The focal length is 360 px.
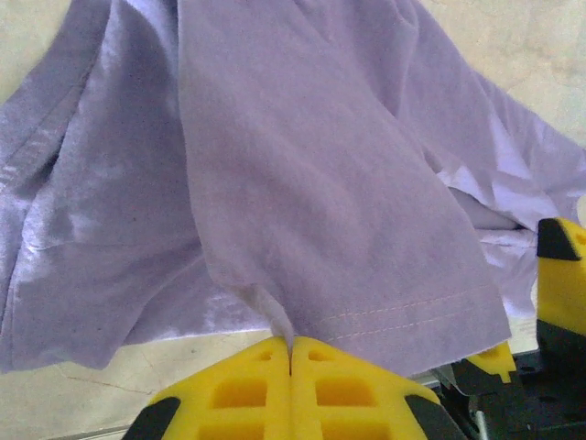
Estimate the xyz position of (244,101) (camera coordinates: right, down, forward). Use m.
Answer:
(-0.020, -0.055, 0.165)

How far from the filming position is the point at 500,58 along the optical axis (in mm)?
312

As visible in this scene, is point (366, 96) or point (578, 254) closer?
point (578, 254)

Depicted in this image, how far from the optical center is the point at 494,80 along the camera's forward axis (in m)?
0.319

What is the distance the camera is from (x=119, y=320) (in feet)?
0.673

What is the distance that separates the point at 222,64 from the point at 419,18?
0.152 metres

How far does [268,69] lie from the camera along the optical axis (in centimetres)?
17.8

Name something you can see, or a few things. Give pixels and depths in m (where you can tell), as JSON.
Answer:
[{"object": "stitched hem", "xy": [366, 322], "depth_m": 0.130}, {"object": "shirt", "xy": [302, 175]}]

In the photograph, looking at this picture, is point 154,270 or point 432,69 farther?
point 432,69

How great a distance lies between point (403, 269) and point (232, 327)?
0.467 feet

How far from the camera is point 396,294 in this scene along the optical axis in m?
0.143

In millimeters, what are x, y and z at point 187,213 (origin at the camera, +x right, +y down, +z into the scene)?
(-57, -5, 203)

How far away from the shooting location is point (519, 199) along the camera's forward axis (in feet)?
1.225

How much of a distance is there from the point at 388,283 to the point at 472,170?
0.227 m

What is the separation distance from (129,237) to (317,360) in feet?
0.485

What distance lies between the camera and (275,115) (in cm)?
17.3

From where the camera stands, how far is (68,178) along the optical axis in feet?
0.544

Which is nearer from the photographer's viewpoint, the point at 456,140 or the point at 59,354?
the point at 59,354
